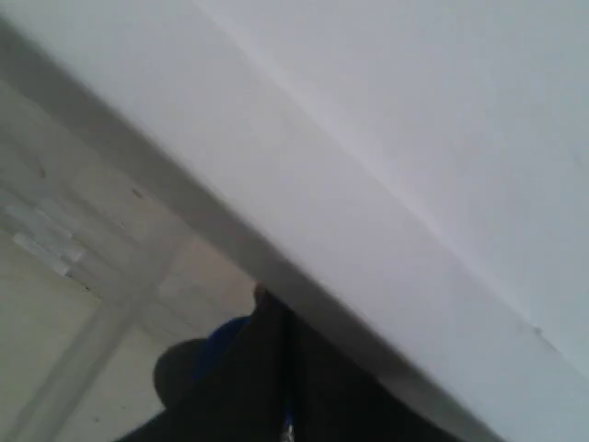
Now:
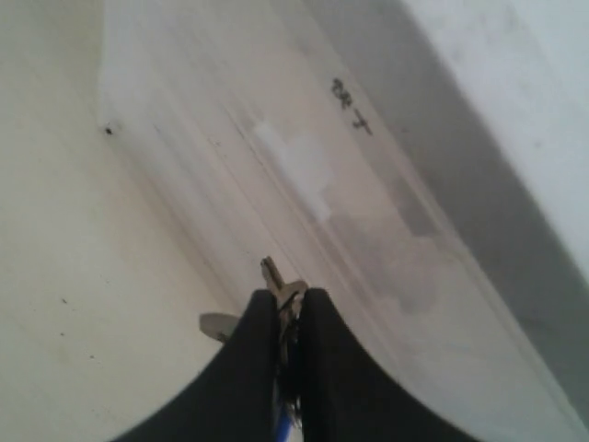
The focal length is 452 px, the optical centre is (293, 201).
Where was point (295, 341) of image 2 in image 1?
on the gripper
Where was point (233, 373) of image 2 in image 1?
on the gripper
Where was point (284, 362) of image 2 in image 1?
on the gripper
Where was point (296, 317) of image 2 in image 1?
on the gripper
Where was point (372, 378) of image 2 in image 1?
on the gripper
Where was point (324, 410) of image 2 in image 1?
on the gripper
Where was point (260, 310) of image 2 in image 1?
on the gripper
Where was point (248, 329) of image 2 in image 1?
on the gripper
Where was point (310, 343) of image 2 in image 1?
on the gripper
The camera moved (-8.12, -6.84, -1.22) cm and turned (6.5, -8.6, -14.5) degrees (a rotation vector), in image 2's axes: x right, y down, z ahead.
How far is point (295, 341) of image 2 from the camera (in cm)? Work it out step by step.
In image 1: it moves with the camera, so can't triangulate
Estimated depth ≈ 9.6 cm
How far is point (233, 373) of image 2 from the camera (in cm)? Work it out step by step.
In image 1: it moves with the camera, so can't triangulate
Estimated depth ≈ 7.8 cm
